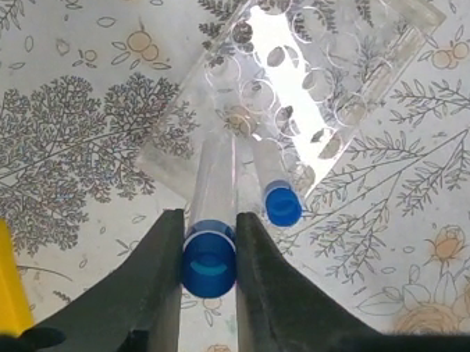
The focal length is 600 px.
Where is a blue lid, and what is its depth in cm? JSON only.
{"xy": [210, 259], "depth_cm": 12.9}
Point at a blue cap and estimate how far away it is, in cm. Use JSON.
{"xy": [284, 206], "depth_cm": 21.8}
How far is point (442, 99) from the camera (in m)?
0.30
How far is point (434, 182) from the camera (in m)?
0.31
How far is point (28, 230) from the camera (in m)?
0.31
